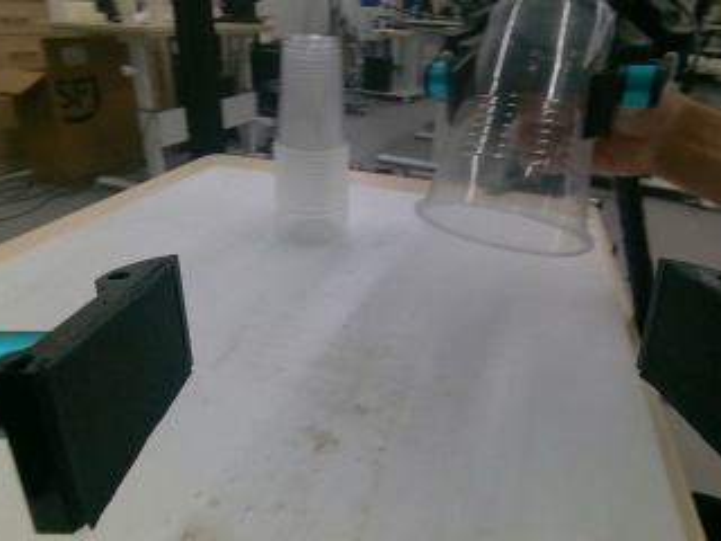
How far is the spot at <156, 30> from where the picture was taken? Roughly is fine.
~191 centimeters
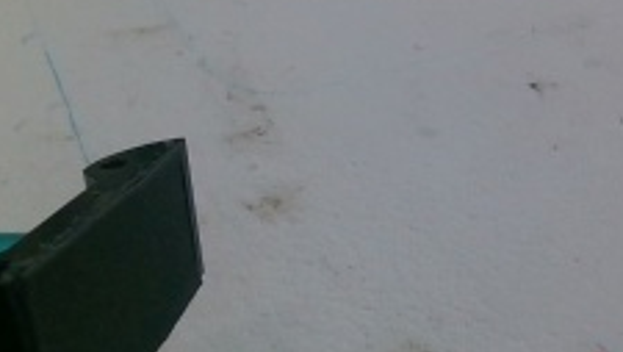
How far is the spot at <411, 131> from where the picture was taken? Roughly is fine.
~22 centimeters
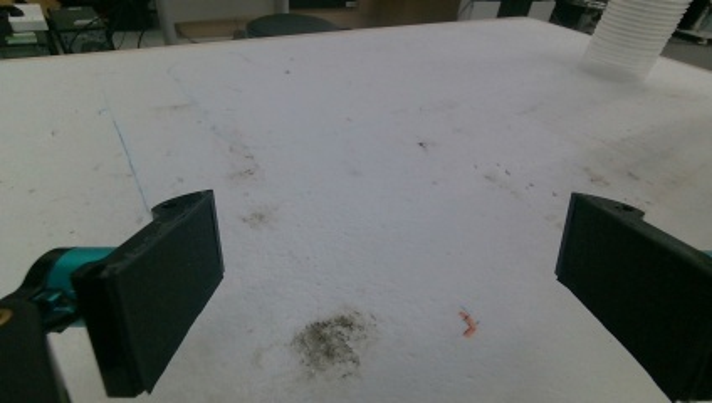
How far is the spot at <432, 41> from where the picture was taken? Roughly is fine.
~47 centimeters
